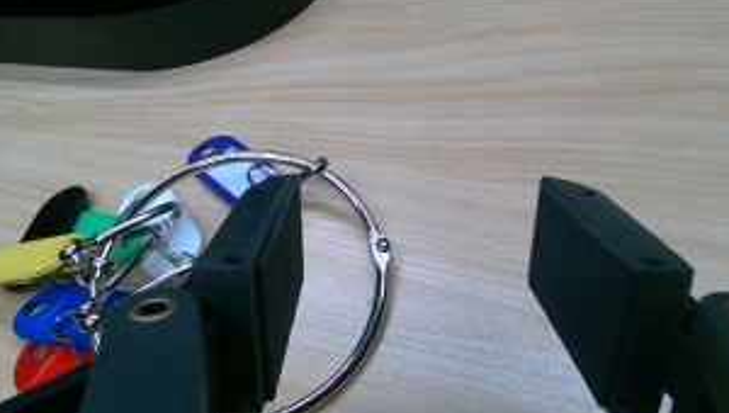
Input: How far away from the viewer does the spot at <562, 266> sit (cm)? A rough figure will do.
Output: 9
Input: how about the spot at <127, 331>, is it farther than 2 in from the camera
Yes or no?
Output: Yes
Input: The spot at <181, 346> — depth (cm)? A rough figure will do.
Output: 6
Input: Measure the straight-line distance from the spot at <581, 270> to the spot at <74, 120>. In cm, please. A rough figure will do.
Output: 24
